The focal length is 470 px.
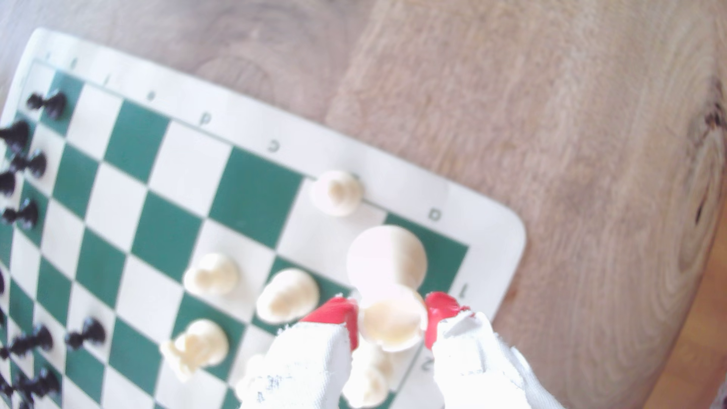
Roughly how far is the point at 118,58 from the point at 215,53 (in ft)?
0.214

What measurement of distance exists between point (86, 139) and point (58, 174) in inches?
1.25

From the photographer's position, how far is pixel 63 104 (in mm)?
205

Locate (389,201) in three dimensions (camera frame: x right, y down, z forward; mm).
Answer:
(3, -5, 194)

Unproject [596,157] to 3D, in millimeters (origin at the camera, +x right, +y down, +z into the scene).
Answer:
(95, -25, 187)

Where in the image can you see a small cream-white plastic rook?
[389,314]

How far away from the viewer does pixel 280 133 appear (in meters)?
0.196

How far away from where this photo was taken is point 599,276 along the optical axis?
0.619ft

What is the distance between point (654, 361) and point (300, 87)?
0.218 m

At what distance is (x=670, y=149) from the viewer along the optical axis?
18.3cm

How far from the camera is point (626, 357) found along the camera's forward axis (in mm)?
188

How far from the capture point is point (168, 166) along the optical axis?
20.1 centimetres

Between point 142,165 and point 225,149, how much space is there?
0.157 feet

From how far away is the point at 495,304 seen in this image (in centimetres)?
19.1

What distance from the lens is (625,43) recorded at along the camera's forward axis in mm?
183
